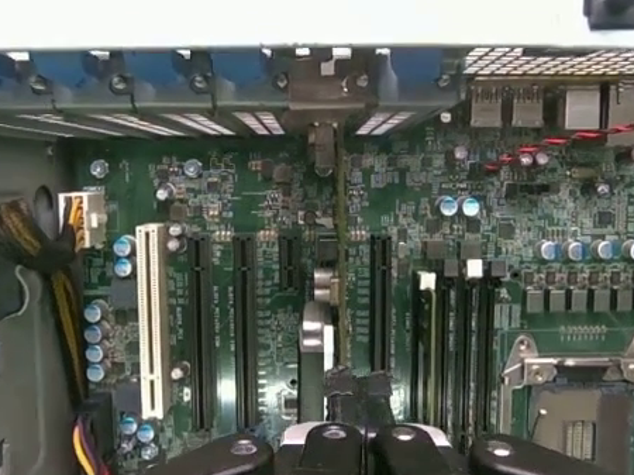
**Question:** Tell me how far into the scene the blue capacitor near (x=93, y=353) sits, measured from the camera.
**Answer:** approx. 24.4 centimetres

